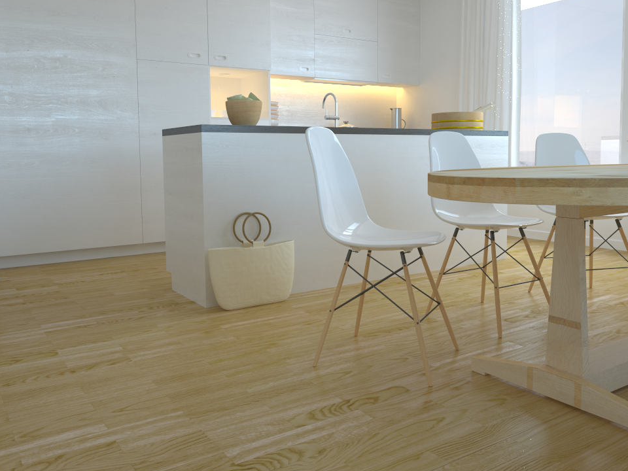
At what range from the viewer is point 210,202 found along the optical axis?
299 centimetres

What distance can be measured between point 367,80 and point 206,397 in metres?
4.64

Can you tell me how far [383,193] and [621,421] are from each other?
84.2 inches

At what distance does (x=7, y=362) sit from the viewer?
2279 millimetres

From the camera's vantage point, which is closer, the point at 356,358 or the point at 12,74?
the point at 356,358

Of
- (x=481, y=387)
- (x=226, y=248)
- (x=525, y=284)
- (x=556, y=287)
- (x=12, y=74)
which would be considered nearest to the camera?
(x=556, y=287)

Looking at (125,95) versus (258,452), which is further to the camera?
(125,95)

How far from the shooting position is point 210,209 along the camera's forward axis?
9.82 ft

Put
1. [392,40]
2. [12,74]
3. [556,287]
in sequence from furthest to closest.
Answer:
1. [392,40]
2. [12,74]
3. [556,287]

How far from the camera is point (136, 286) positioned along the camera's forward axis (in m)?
3.55

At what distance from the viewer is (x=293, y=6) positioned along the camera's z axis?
5369 millimetres

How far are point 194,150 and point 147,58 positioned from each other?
1880 mm

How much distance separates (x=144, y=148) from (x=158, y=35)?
908mm

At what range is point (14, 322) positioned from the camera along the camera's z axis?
9.26ft

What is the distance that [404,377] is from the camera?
82.2 inches

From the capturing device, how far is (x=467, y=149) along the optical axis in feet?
9.74

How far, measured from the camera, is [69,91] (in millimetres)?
4204

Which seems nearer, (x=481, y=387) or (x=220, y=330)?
(x=481, y=387)

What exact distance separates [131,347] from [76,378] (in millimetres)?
343

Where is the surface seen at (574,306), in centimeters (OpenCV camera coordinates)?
(81, 22, 181)

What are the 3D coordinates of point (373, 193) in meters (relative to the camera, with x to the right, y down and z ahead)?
(0.37, -0.26, 3.58)

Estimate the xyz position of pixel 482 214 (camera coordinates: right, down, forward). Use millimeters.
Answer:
(852, -108, 2928)

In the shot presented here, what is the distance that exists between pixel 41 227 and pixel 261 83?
7.37 feet
